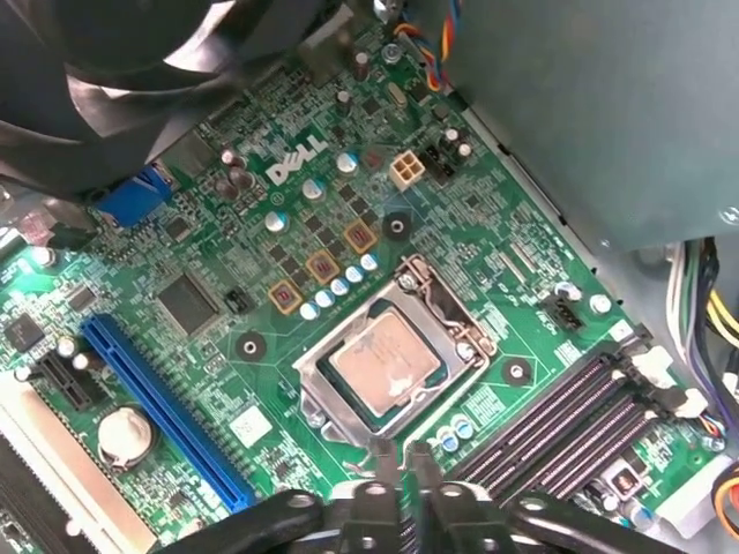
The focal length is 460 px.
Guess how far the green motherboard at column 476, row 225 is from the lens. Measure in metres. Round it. 0.18 metres
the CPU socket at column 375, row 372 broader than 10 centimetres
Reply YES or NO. NO
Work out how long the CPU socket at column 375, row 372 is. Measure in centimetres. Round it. 7 centimetres
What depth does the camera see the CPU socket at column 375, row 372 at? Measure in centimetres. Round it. 17 centimetres
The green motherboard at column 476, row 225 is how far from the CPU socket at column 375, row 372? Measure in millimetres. 70 millimetres
